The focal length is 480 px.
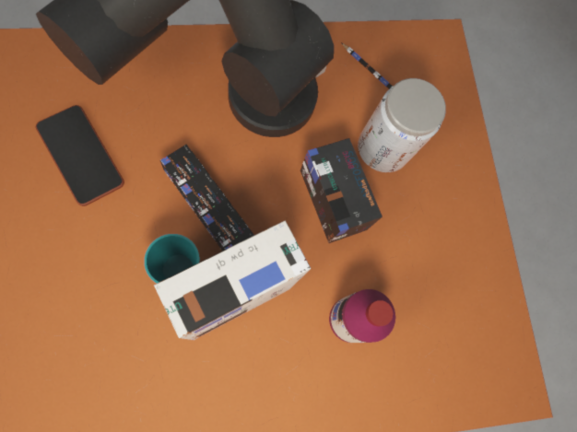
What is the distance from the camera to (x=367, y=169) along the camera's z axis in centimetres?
78.0

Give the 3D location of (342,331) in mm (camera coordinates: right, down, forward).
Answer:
(73, 155, 647)

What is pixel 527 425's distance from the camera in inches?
60.96

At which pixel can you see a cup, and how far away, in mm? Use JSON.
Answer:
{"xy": [170, 256], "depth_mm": 700}

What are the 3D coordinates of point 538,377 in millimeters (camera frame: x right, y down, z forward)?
(377, 243, 724)

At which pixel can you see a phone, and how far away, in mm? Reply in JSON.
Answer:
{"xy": [79, 155], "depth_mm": 723}

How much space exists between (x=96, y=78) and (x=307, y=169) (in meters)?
0.316

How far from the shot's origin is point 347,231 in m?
0.686

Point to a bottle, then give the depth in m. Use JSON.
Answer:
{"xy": [362, 317], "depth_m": 0.591}

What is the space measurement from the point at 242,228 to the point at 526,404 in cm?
49.4

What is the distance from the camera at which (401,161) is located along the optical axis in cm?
73.4

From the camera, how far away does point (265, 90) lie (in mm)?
649

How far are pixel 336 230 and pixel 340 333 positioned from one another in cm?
14.4

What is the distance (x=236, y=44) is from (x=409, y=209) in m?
0.365

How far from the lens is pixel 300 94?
2.501 feet

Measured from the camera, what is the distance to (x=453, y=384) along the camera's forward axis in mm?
707

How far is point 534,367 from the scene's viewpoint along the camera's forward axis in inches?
28.62

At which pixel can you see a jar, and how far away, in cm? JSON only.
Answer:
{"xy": [401, 124], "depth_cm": 63.9}
